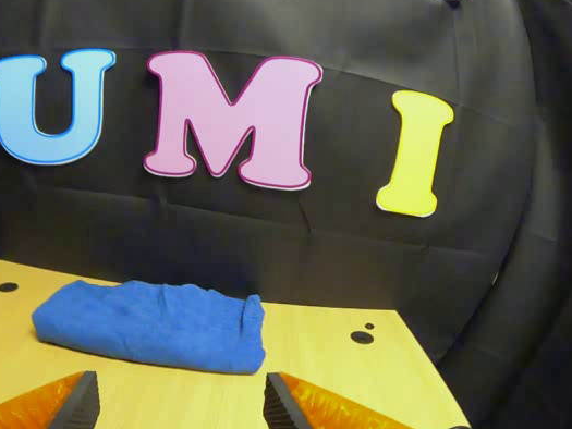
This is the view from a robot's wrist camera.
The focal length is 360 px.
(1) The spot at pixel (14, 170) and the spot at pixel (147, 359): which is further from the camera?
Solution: The spot at pixel (14, 170)
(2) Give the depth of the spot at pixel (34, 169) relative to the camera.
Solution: 25.9 in
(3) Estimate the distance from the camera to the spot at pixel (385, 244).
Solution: 31.5 in
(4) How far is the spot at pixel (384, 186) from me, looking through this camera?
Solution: 29.6 in
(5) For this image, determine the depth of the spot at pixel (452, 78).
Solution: 27.9 in
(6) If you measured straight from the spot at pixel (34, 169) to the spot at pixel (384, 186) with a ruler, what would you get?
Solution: 31.7 in
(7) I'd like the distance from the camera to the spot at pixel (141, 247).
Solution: 29.9 in
